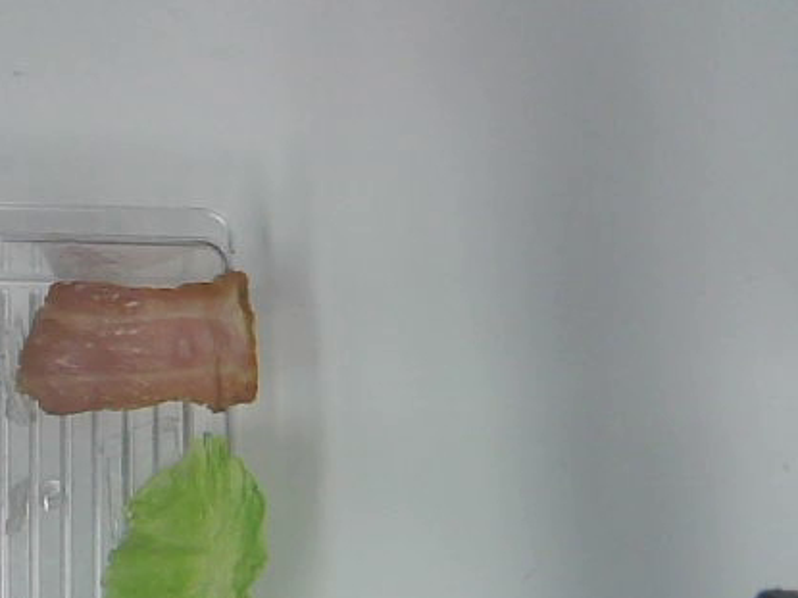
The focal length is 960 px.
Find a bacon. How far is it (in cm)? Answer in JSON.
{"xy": [108, 347], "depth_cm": 35.1}
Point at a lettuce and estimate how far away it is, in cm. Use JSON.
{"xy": [185, 564], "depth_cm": 33.9}
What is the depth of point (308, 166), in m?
0.373
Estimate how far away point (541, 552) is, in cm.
38.3
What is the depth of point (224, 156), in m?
0.368
